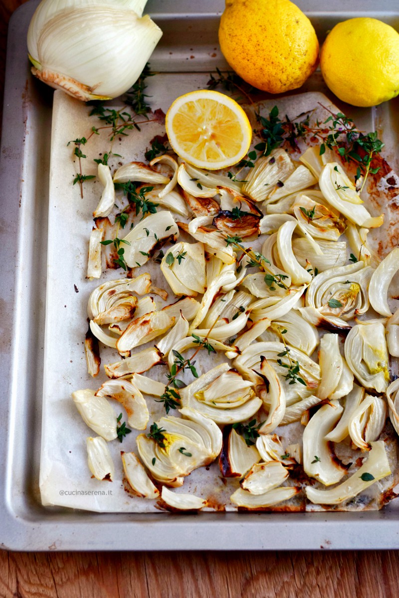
Prompt: In this image, is the halved lemon located at column 208, row 129 narrower than 0.08 meters?
1. Yes
2. No
Response: 1

Prompt: What distance separates the halved lemon located at column 208, row 129 from the camera?
1. 0.885 meters
2. 0.545 meters
Response: 2

